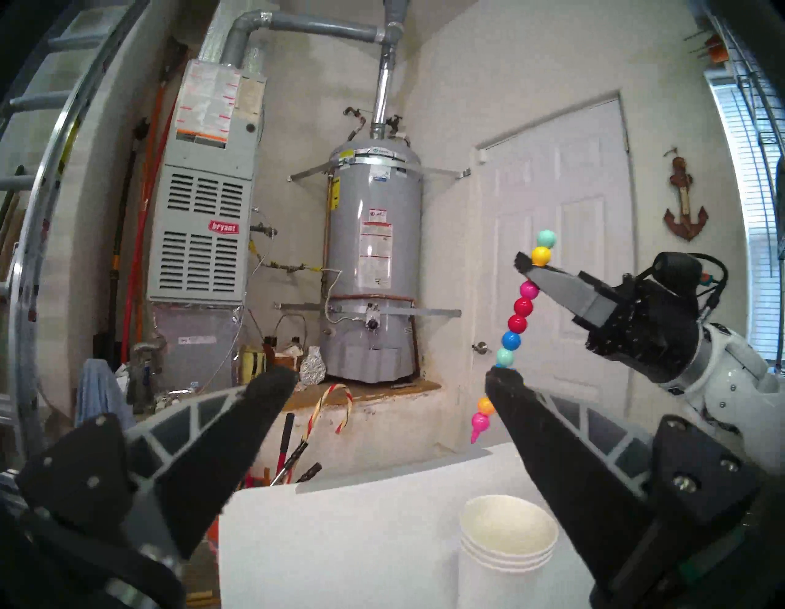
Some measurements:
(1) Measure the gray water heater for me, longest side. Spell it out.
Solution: One hundred forty-two centimetres.
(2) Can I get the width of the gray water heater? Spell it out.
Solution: Fifty-seven centimetres.
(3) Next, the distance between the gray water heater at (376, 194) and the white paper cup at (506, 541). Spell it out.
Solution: One hundred seventy-one centimetres.
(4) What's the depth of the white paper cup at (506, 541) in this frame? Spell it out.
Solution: Twenty-four centimetres.
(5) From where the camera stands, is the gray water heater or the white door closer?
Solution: The white door.
